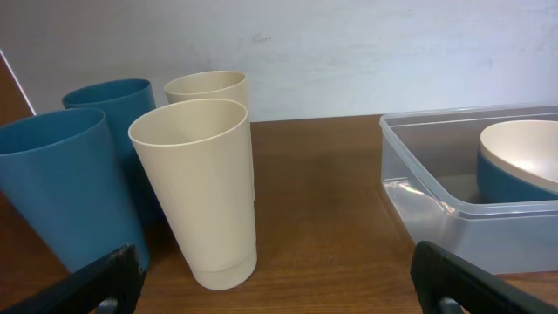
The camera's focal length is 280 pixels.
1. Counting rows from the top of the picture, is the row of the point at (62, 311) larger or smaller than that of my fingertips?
The row number is larger for the point at (62, 311).
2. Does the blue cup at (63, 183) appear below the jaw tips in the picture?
No.
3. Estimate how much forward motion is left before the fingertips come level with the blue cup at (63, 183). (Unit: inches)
I'd say 4.3in.
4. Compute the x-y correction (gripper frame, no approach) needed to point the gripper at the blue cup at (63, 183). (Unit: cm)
It's 16.2cm left and 3.8cm down.
